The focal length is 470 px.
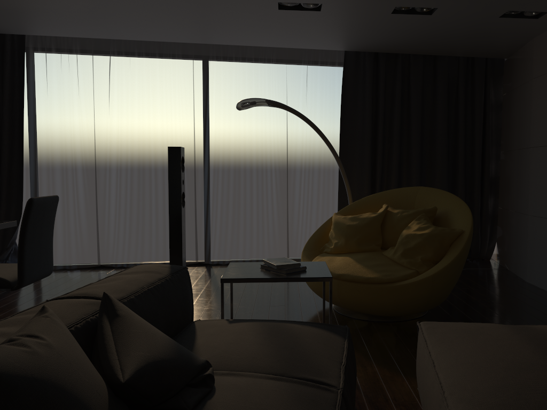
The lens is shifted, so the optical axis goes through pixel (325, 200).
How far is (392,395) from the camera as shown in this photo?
2389 mm

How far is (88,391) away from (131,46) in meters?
5.03

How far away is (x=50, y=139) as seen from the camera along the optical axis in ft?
17.1

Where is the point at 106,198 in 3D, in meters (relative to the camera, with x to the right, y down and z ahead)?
(-2.52, -0.02, 5.41)

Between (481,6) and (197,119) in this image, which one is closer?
(481,6)

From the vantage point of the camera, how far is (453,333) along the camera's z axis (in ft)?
6.96

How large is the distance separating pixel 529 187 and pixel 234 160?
3313 mm

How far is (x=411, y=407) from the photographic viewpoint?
226 cm

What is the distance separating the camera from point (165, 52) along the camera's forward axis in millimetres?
5414

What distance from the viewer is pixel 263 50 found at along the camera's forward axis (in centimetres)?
561

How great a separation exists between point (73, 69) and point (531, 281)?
5.43 meters

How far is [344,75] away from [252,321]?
12.8 ft

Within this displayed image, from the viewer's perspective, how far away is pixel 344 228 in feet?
13.4

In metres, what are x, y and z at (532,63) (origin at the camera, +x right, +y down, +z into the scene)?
(2.11, -1.39, 4.79)

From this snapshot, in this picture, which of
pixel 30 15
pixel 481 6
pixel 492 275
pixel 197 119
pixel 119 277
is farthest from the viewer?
pixel 197 119

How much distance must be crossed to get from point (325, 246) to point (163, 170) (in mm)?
2430

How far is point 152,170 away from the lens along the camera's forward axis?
5.49m

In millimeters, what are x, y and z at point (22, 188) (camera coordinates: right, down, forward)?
(-3287, -126, 5097)

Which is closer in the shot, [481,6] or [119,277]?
[119,277]

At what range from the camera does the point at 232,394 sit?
1434 millimetres

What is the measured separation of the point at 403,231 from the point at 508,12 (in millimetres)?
2125

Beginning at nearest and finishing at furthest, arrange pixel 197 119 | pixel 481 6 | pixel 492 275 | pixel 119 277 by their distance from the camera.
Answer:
1. pixel 119 277
2. pixel 481 6
3. pixel 492 275
4. pixel 197 119

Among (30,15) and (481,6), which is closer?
(481,6)
